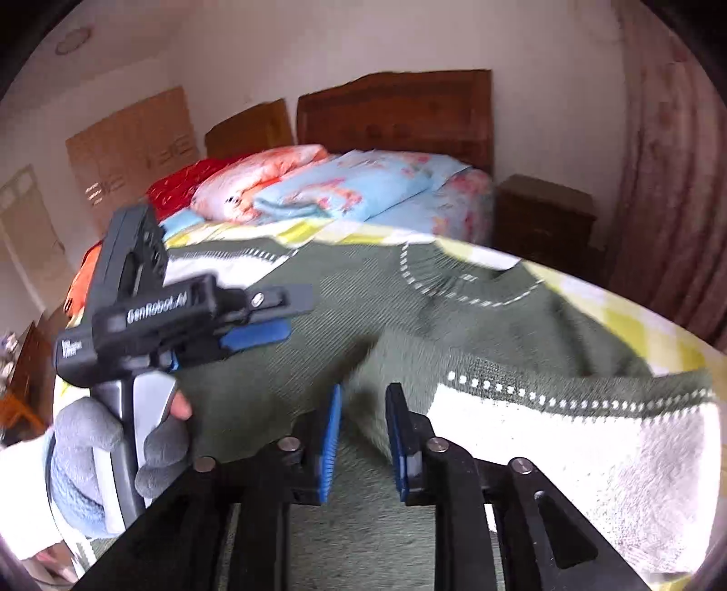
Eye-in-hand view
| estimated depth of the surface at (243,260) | 32.3 cm |
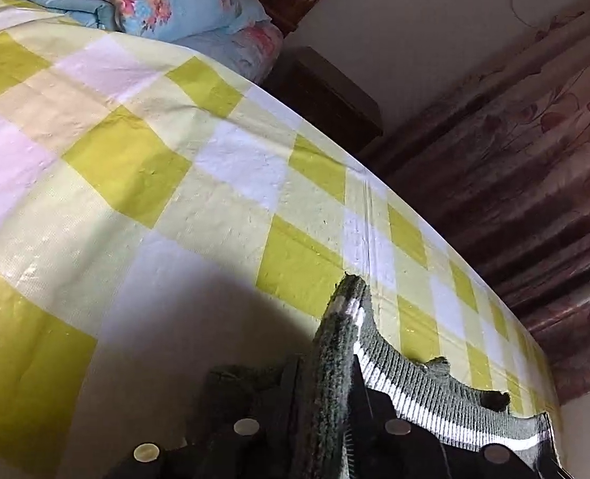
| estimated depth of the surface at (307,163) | 25.2 cm |
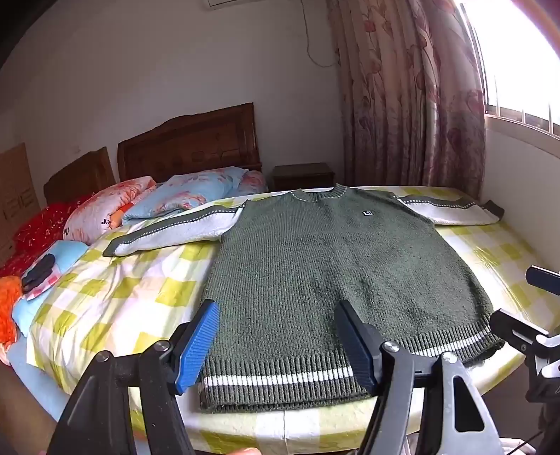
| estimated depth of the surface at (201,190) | 101.5 cm |
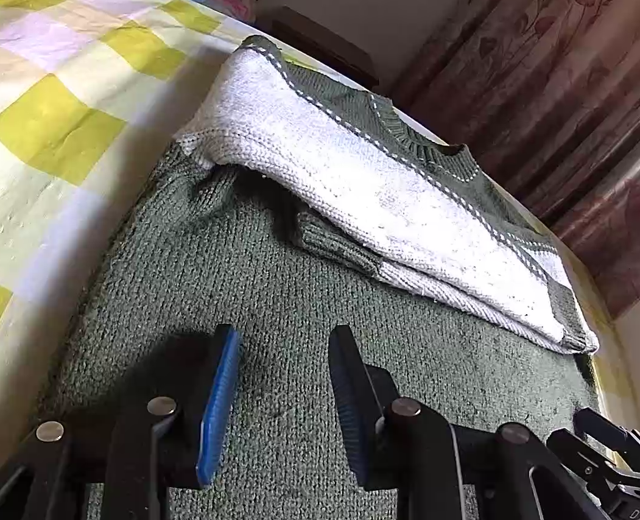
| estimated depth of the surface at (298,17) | 131.0 cm |
